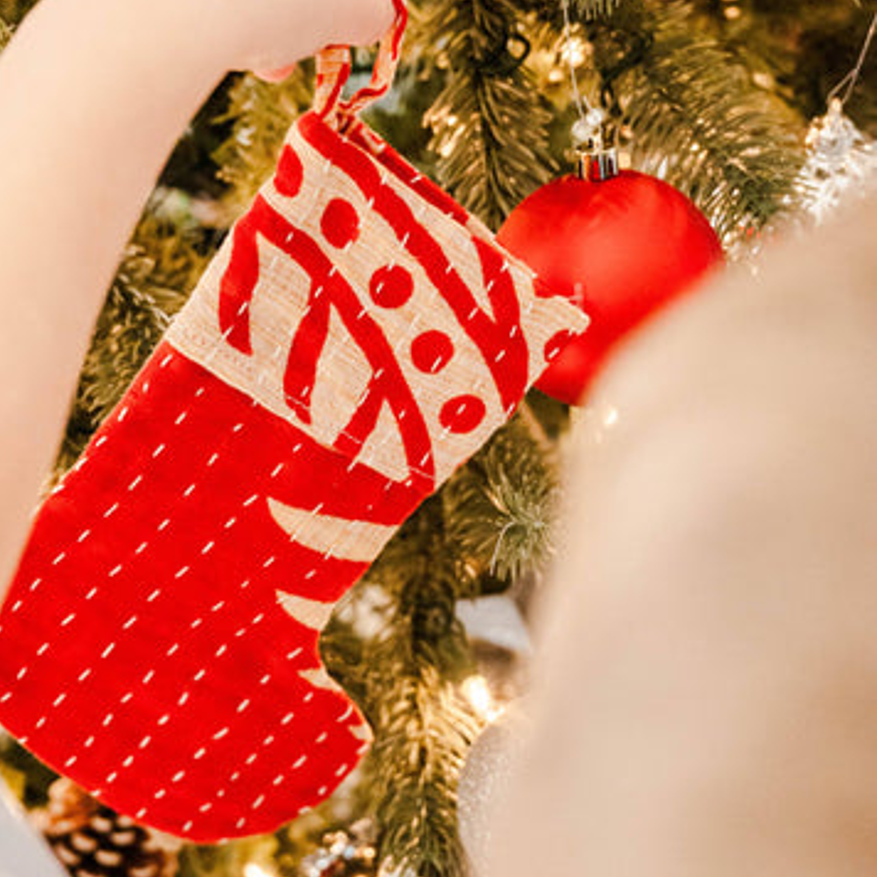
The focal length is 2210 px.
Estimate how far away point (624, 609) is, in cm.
29.5
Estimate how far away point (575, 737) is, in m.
0.295
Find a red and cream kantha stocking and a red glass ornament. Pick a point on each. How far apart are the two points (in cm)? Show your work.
Red and cream kantha stocking: at (267, 484), depth ≈ 60.1 cm
Red glass ornament: at (609, 262), depth ≈ 57.5 cm
Gap in the image plane ≈ 10.7 cm
Depth gap = 60.1 − 57.5 = 2.6 cm
Total distance = √(gap in the image plane² + depth gap²) = √(10.7² + 2.6²) = 11.0 cm
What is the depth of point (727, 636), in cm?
28.9
